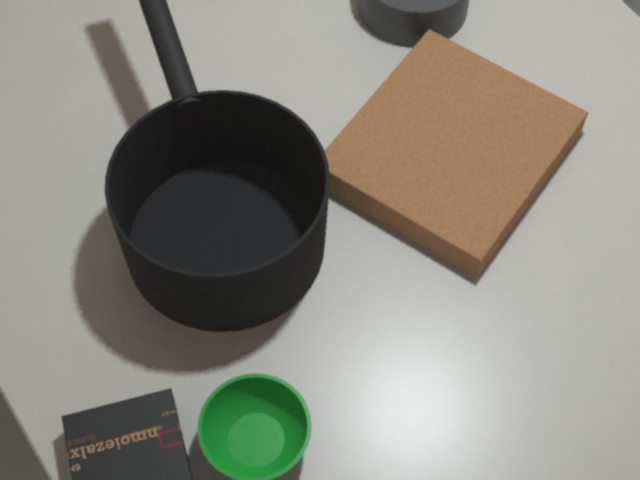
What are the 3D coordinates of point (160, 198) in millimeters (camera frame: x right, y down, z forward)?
(-135, -35, 907)

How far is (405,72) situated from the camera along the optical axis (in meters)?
0.949

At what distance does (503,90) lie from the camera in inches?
36.99

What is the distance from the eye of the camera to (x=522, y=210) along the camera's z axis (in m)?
0.898

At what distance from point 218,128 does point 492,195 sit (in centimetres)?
23.3

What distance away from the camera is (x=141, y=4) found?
0.884 m

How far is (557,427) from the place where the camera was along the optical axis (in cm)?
81.0

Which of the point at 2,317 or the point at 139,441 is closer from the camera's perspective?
the point at 139,441

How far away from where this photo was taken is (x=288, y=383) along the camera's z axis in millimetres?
792

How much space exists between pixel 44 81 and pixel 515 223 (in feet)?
1.450

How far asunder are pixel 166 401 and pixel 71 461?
0.260ft

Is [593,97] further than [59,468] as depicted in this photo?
Yes

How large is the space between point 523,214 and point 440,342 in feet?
0.468

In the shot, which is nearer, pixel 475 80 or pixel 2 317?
pixel 2 317

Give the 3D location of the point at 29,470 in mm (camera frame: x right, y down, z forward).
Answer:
(-441, 350, 1628)

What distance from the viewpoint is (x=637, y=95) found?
97.4 centimetres

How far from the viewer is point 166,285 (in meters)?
0.796
